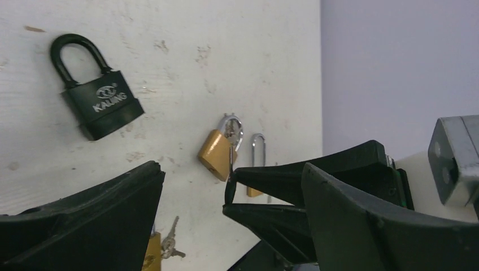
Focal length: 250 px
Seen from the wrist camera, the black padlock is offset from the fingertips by 0.11 metres left.
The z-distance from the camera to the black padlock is 0.22 metres.
